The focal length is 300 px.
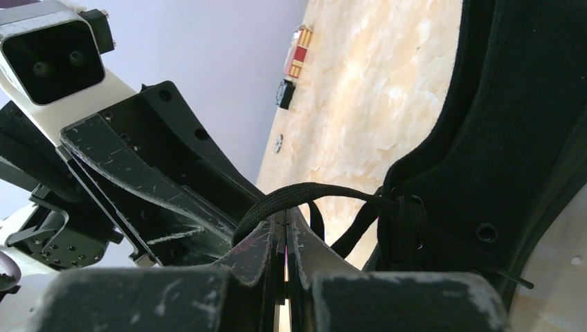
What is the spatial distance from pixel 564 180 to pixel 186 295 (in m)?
0.142

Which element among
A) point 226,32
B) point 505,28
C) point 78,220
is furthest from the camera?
point 226,32

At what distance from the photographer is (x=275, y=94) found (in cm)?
73.3

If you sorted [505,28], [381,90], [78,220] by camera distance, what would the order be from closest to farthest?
[505,28] < [78,220] < [381,90]

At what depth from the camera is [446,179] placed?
0.126 meters

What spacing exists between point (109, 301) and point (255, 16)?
2.451ft

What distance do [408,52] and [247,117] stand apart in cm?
50.8

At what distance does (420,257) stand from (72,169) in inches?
7.54

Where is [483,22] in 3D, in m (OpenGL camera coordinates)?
(0.077, 0.059, -0.120)

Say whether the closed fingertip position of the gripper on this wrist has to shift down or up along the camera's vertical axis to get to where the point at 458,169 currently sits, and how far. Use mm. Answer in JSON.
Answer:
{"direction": "up", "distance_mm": 20}

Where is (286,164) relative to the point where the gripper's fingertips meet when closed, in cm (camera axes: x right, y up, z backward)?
(-0.8, 2.7, -38.0)

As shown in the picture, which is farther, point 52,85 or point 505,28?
point 52,85

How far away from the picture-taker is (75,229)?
0.247 m

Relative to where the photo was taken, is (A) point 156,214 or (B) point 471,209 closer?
(B) point 471,209

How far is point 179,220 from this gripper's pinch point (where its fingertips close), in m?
0.063

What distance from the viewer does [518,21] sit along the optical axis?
0.339ft

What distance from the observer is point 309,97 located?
1.622ft

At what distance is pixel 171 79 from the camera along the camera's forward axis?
0.668m

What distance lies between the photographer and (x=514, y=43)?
0.347ft

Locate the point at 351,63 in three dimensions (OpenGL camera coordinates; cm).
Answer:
(7.2, 13.1, -37.5)

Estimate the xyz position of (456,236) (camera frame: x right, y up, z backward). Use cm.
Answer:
(6.8, -2.9, -12.5)

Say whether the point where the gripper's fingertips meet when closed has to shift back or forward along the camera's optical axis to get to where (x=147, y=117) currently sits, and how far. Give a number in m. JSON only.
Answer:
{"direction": "forward", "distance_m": 0.031}

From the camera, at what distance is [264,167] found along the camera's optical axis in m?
0.679

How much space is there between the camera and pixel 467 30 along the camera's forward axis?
0.125 m

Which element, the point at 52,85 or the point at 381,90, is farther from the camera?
the point at 381,90

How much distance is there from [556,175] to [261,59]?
0.672 meters

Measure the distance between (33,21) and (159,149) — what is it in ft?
0.276
